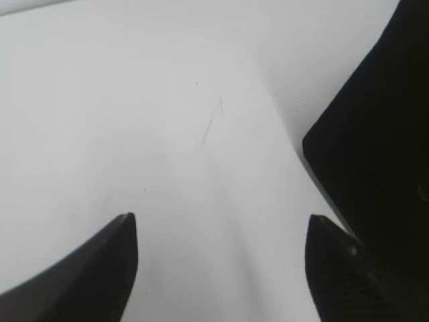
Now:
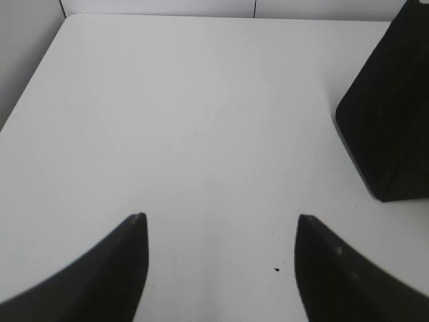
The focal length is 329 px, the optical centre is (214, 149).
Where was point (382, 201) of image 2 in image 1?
out of view
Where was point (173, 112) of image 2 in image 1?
[25, 239]
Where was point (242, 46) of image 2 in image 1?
[132, 49]
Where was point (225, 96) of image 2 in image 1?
[120, 168]
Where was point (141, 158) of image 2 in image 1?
out of view
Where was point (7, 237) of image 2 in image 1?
out of view
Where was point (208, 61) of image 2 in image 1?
[78, 96]
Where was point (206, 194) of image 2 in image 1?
out of view
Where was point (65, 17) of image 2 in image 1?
out of view
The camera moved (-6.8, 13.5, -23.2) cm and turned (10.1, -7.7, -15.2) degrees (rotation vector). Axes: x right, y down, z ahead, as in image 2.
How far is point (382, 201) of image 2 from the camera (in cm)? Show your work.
Same point in image 1: out of view, so can't triangulate
Depth ≈ 40.2 cm
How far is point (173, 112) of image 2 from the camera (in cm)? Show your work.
Same point in image 1: (25, 239)
Lens distortion: small
With the camera's turn undone = (25, 239) rotated by (-10.1, 7.7, 15.2) degrees = (48, 248)
Disparity in y = 248 - 112 = 136 px
Pixels from centre = 248 - 149 = 99 px
Depth = (focal length * move down - pixels from centre * move ahead) / disparity = (329 * 13.5 - 99 * (-23.2)) / 136 = (4441.5 - (-2296.8)) / 136 = 6738.3 / 136 = 49.5 cm
